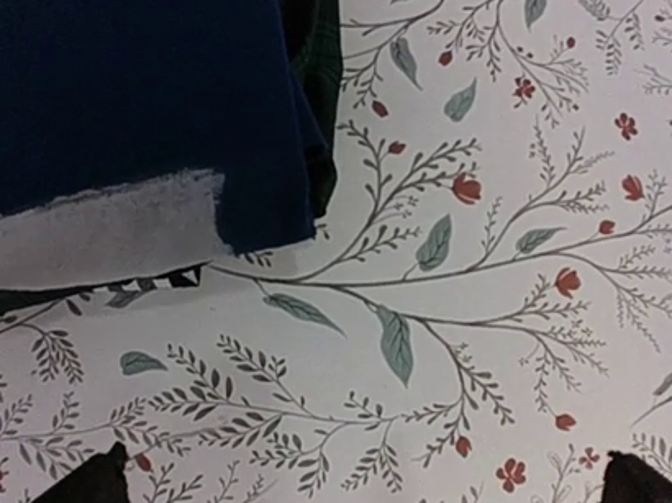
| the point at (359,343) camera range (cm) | 27 |
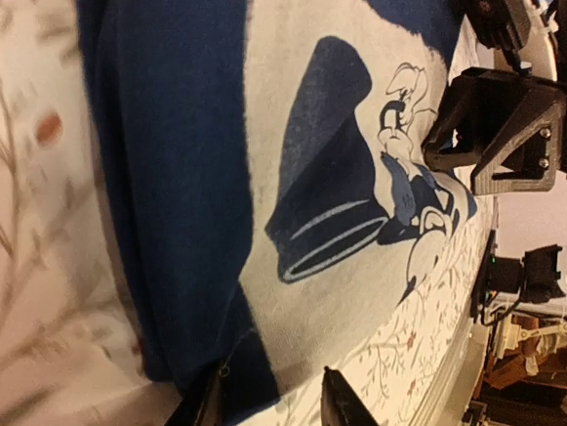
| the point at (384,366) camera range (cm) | 20 |
